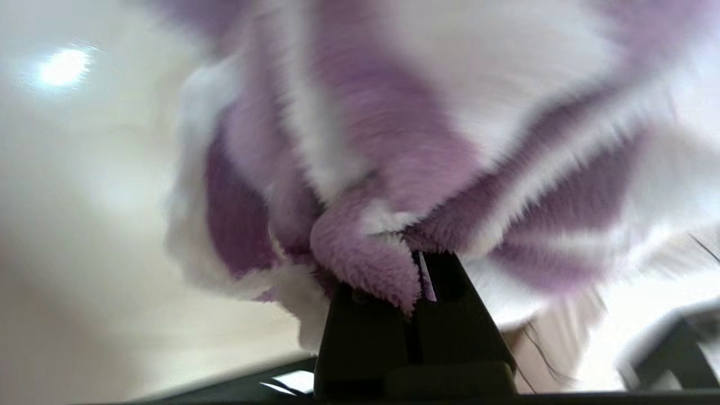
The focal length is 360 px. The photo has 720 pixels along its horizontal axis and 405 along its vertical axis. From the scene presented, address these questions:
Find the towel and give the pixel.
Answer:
[394,168]

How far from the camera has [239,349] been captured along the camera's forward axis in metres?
0.168

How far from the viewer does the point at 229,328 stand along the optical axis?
0.159 m
